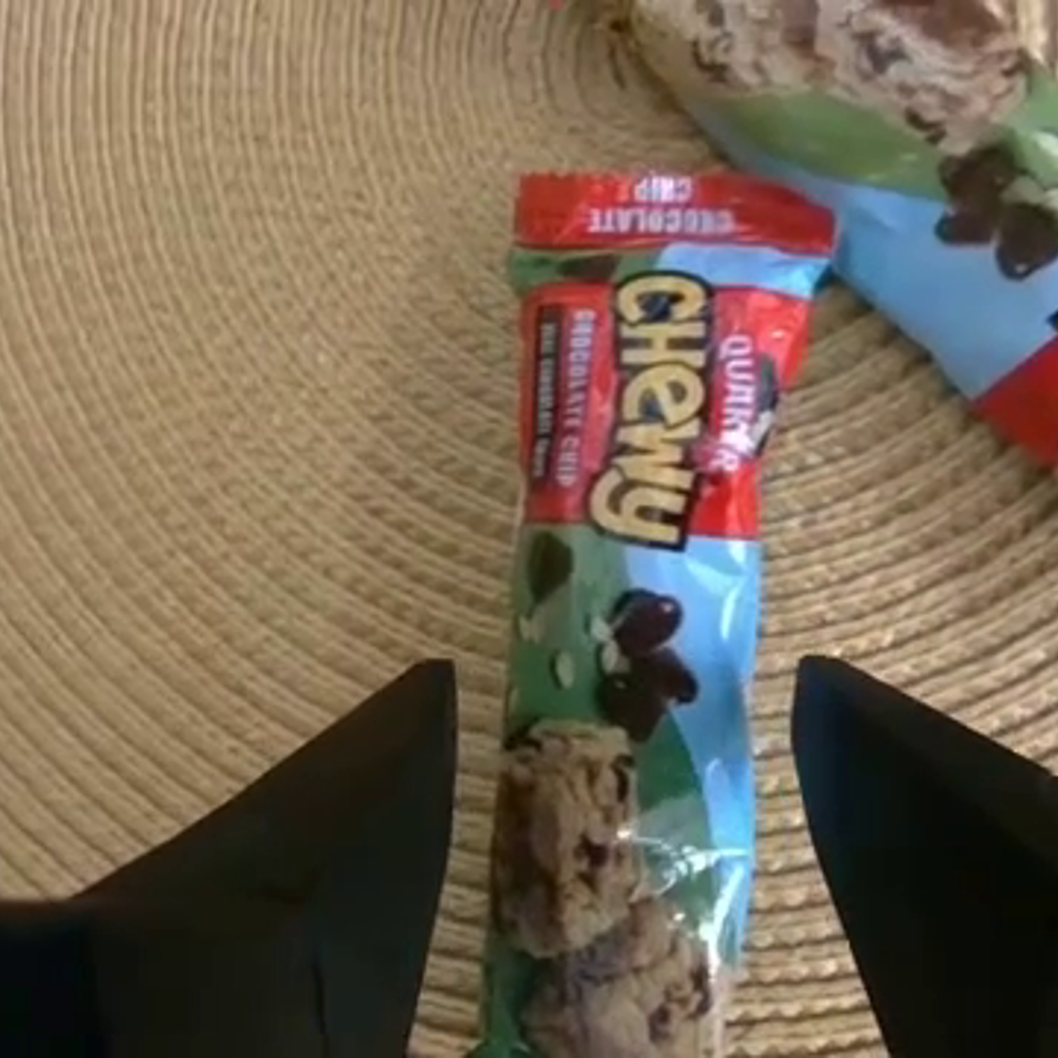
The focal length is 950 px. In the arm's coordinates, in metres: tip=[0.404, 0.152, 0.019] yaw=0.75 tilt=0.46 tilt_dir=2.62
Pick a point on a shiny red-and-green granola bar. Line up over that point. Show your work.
Shiny red-and-green granola bar: at (627, 636)
Going straight down, the gripper lands at: (626, 691)
Gap right in the image ~ 0.000 m
Gap up in the image ~ 0.006 m
Image right, in the arm's axes = (cos(yaw), sin(yaw)) = (cos(0.75), sin(0.75)) = (0.732, 0.682)
Image up, in the arm's axes = (-sin(yaw), cos(yaw)) = (-0.682, 0.732)
Move = gap right * image right + gap up * image up = 0.000 * (0.732, 0.682) + 0.006 * (-0.682, 0.732) = (-0.004, 0.004) m
Target = tip + move = (0.404, 0.152) + (-0.004, 0.004) = (0.400, 0.156) m
Distance to move = sqrt((-0.004)**2 + 0.004**2) = 0.006 m
Lined up before the move (within 0.02 m)? 0.006 < 0.02, so yes
